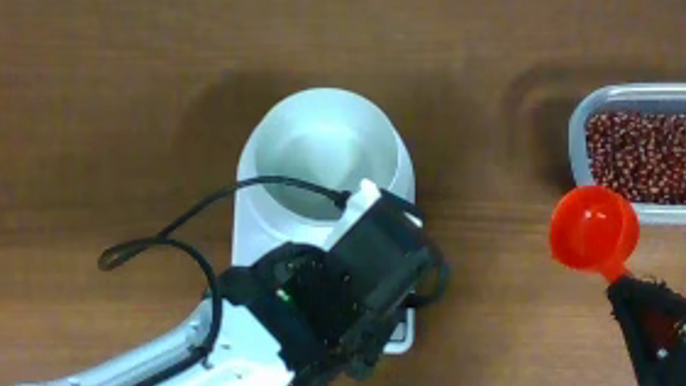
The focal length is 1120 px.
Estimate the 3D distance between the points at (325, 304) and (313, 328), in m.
0.047
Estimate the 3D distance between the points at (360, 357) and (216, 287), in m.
0.189
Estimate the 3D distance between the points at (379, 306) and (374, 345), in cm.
11.2
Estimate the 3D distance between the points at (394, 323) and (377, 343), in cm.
1.9
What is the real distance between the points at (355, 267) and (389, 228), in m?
0.031
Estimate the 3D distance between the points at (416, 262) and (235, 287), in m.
0.126
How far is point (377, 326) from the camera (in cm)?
79.5
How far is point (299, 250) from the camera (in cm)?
80.1
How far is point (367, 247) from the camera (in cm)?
66.9
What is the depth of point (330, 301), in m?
0.674
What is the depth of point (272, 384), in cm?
58.6
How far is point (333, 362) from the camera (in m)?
0.638
